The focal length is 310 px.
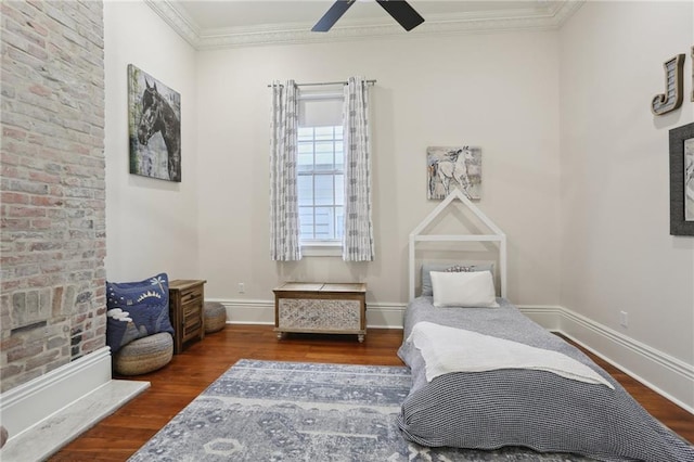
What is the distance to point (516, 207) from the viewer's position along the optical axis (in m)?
3.56

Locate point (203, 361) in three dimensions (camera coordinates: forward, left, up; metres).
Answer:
(2.79, 1.28, -1.16)

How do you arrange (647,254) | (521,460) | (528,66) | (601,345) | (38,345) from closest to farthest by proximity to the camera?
(521,460) → (38,345) → (647,254) → (601,345) → (528,66)

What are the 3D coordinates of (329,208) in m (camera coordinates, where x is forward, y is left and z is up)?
(3.86, 0.22, 0.27)

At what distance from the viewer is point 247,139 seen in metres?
3.88

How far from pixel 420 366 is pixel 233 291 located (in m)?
2.66

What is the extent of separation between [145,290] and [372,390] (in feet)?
6.60

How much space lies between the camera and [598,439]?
155cm

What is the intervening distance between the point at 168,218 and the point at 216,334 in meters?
1.38

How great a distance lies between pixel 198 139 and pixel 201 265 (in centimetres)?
157

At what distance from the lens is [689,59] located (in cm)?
202

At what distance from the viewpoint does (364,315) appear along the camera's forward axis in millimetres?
3244

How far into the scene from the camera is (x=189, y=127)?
3766 mm

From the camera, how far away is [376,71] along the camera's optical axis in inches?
145

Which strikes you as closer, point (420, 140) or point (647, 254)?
point (647, 254)

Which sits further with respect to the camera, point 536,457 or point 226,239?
point 226,239

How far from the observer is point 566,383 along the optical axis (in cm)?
164

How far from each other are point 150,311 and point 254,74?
291 cm

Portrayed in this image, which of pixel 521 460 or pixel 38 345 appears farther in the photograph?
pixel 38 345

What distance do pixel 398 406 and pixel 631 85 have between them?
300cm

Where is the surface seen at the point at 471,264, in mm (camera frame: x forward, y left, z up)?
(3605, -1426, -380)

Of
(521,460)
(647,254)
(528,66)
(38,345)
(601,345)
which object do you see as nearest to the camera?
(521,460)

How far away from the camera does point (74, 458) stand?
1.62 metres
